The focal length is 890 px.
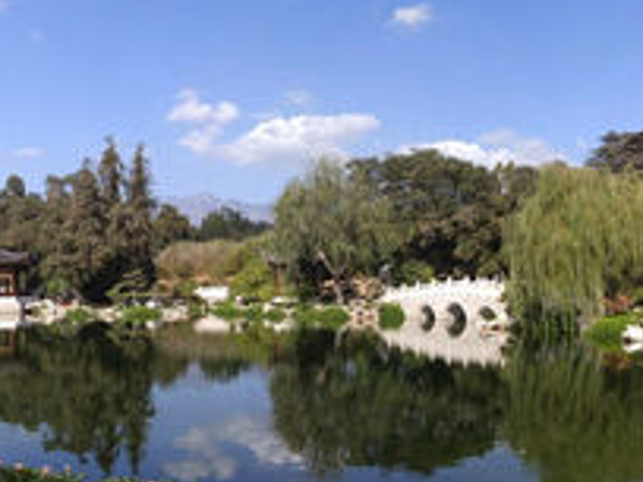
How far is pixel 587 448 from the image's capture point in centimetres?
1125

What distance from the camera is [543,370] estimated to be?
1850 centimetres

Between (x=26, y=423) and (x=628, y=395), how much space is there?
9.58 metres

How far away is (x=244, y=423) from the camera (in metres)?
12.3

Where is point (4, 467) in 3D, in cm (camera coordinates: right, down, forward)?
(-320, 230, 860)

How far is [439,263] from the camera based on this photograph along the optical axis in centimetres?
4001

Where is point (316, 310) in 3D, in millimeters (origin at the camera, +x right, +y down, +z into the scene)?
(-312, 2584, 33381)

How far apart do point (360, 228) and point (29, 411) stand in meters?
24.3

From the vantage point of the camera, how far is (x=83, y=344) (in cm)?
2249

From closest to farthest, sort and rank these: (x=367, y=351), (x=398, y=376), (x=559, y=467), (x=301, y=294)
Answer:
1. (x=559, y=467)
2. (x=398, y=376)
3. (x=367, y=351)
4. (x=301, y=294)

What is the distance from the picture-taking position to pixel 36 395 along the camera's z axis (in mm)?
14118

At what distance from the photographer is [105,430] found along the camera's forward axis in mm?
11396

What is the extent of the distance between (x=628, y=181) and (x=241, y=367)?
12.8 metres

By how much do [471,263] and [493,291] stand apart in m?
9.03

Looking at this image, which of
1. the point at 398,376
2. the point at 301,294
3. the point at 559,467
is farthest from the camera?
the point at 301,294

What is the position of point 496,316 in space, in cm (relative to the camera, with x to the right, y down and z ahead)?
(542, 244, 2977)

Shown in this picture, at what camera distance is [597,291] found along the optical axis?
24329 millimetres

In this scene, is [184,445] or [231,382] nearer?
[184,445]

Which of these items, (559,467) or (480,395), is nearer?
(559,467)

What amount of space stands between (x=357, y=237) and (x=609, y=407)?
22456mm

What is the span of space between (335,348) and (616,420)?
1064 centimetres

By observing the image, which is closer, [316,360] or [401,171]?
[316,360]

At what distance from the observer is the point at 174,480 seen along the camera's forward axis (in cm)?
886
